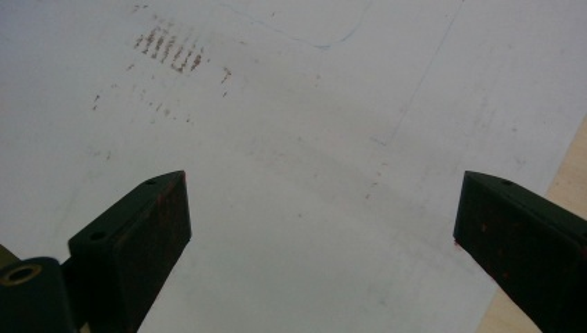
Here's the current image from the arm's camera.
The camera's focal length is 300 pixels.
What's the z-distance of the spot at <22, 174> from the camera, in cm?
Around 30.5 cm.

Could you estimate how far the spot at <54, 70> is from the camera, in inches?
Around 12.7 in.

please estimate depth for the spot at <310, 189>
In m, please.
Around 0.267 m.

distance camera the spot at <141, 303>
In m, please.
Around 0.069 m.

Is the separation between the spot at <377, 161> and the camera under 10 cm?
No.

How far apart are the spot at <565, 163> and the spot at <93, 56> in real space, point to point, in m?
Around 0.456 m.

